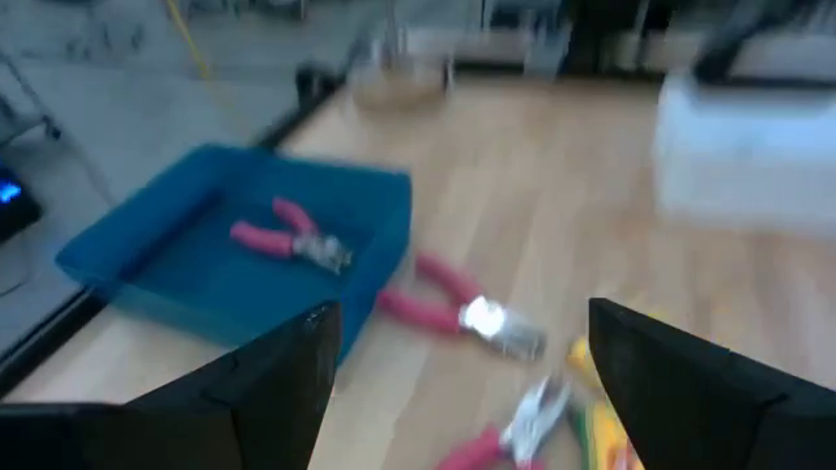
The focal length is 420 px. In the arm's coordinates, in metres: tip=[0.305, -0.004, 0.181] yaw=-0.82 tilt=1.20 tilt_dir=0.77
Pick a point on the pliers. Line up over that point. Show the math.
Pliers: at (456, 311)
Spot straight below the gripper: below the image
Offset right in the image: about 0.006 m
Offset up in the image: about 0.143 m
Image right, in the arm's axes = (cos(yaw), sin(yaw)) = (cos(-0.82), sin(-0.82)) = (0.682, -0.731)
Image up, in the arm's axes = (-sin(yaw), cos(yaw)) = (0.731, 0.682)
Move = offset right * image right + offset up * image up = 0.006 * (0.682, -0.731) + 0.143 * (0.731, 0.682) = (0.109, 0.093) m
New position = tip + move = (0.305, -0.004) + (0.109, 0.093) = (0.414, 0.089) m
Distance to move = sqrt(0.109^2 + 0.093^2) = 0.143 m
Already lined up (within 0.02 m)? 0.143 >= 0.02, so no
